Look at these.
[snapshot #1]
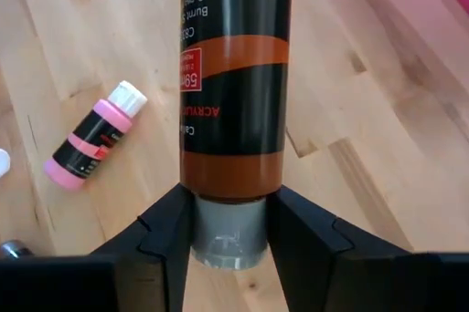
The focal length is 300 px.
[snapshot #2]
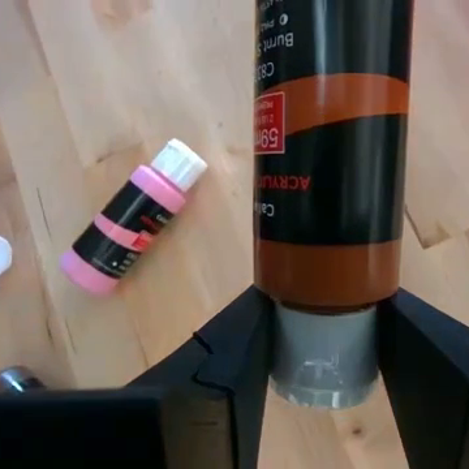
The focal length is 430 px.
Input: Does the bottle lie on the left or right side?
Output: left
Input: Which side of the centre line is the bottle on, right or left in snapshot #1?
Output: left
